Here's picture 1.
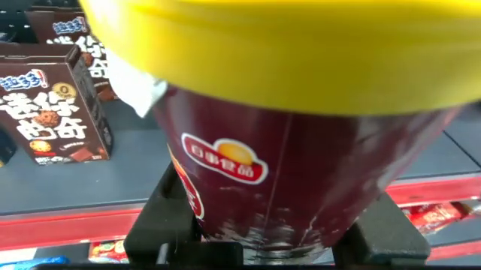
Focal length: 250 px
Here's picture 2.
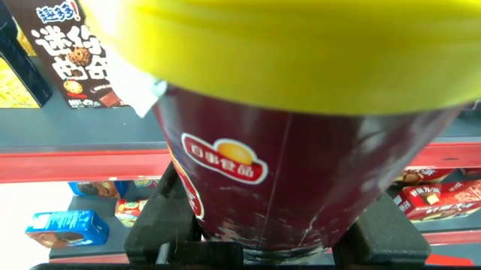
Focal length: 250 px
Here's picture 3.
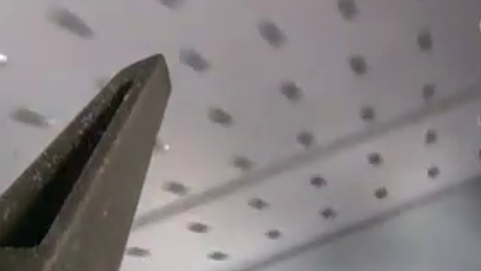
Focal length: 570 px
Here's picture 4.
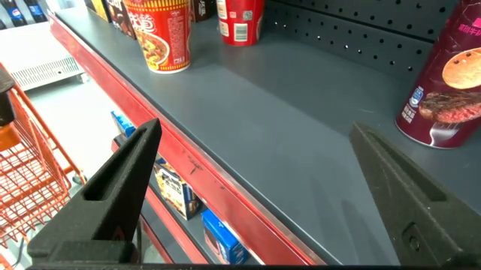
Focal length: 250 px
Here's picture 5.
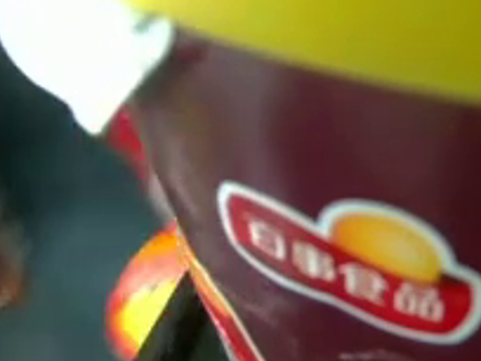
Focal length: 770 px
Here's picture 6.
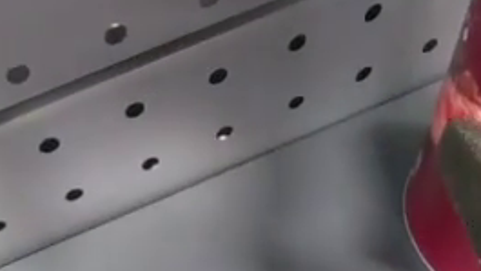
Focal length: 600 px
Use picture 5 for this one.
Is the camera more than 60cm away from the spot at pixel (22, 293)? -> no
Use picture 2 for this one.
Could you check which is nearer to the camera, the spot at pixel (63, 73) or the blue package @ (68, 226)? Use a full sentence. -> The spot at pixel (63, 73) and the blue package @ (68, 226) differ in depth, and the closer of them is the spot at pixel (63, 73).
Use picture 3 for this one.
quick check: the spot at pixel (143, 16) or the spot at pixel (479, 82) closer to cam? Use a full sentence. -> In the depth comparison of the spot at pixel (143, 16) and the spot at pixel (479, 82), the closer one is the spot at pixel (143, 16).
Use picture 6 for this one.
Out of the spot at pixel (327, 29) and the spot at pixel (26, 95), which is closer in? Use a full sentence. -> Looking at the spot at pixel (327, 29) and the spot at pixel (26, 95), what sits nearer the lens is the spot at pixel (26, 95).
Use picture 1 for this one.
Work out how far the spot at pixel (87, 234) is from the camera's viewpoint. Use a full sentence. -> The distance between the camera and the spot at pixel (87, 234) comes out to 30.5cm.
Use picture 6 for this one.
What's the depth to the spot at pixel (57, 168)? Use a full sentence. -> The spot at pixel (57, 168) has a depth from the camera of 17.0cm.
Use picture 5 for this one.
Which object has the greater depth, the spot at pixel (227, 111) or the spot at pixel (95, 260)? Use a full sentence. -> Of the spot at pixel (227, 111) and the spot at pixel (95, 260), the one farther from the camera is the spot at pixel (95, 260).
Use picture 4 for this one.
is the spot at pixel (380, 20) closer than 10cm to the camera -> no
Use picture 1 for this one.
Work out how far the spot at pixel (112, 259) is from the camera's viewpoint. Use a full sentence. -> The range from the camera to the spot at pixel (112, 259) is 56.3cm.
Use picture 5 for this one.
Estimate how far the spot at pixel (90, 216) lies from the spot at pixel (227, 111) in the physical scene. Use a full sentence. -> From the spot at pixel (227, 111) to the spot at pixel (90, 216) it is 51.6cm.
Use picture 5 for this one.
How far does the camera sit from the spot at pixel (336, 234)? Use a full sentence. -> The spot at pixel (336, 234) lies at roughly 4.8cm from the camera.
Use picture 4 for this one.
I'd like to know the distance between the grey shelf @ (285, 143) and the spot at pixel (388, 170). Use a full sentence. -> The grey shelf @ (285, 143) and the spot at pixel (388, 170) sit about 18.7cm from each other.
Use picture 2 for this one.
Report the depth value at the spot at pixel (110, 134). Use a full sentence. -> The spot at pixel (110, 134) lies at roughly 31.9cm from the camera.
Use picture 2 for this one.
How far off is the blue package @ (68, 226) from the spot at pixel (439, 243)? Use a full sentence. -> The real-world distance between the spot at pixel (439, 243) and the blue package @ (68, 226) is approximately 97.6cm.
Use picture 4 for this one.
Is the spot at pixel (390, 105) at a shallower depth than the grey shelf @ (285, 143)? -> no
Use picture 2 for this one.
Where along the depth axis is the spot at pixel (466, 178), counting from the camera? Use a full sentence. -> The spot at pixel (466, 178) has a depth from the camera of 69.8cm.
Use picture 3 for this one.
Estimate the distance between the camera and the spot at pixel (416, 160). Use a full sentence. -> The distance from the camera to the spot at pixel (416, 160) is 24.3cm.
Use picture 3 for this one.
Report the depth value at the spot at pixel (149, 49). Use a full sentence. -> The spot at pixel (149, 49) sits 18.2cm from the camera.
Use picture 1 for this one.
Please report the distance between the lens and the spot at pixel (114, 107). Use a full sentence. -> The estimated depth of the spot at pixel (114, 107) from the camera is 41.9cm.
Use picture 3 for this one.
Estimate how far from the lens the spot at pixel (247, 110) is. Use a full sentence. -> Looking through the camera, the spot at pixel (247, 110) is about 20.8cm away.
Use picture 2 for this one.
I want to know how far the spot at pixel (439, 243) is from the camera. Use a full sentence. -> The z-distance from the camera to the spot at pixel (439, 243) is 71.9cm.
